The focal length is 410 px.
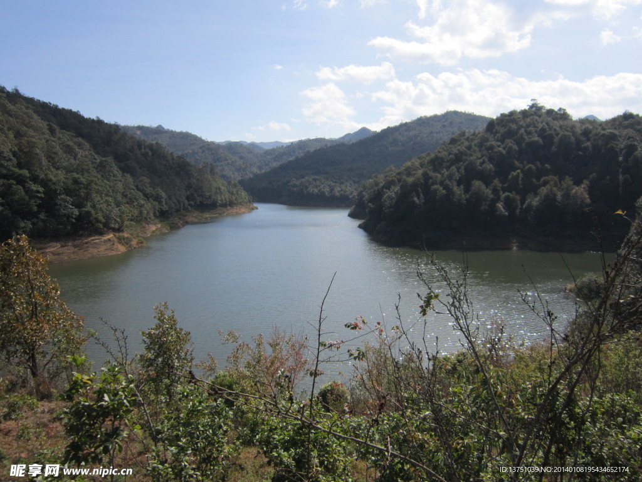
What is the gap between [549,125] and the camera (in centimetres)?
4519

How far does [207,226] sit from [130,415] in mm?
54896

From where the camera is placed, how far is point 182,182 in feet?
214

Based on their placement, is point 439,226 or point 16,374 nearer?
point 16,374

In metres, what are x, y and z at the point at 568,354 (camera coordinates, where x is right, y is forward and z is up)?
(1.60, 2.62, -0.73)

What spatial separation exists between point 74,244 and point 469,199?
3443cm

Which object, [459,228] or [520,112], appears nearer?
[459,228]

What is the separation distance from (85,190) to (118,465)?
35050mm

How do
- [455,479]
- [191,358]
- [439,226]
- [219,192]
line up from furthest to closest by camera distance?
[219,192], [439,226], [191,358], [455,479]

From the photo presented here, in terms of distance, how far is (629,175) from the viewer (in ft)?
115

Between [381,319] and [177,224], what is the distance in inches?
1680

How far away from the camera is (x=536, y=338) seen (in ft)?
52.1

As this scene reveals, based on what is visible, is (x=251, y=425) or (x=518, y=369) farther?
(x=518, y=369)

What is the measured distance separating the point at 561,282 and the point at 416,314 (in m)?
11.2

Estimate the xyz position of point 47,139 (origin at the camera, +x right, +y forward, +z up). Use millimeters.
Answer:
(-28295, 42188, 10493)

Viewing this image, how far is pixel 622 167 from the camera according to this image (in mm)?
36281

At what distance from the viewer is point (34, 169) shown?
32156 millimetres

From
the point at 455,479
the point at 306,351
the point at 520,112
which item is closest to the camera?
the point at 455,479

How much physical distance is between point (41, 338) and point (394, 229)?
1370 inches

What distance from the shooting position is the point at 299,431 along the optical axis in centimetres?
421

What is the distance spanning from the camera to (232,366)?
11.0 meters

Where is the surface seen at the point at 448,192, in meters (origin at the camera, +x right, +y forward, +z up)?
(12.52, 39.94, 4.71)

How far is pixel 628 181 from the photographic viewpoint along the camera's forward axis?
115ft
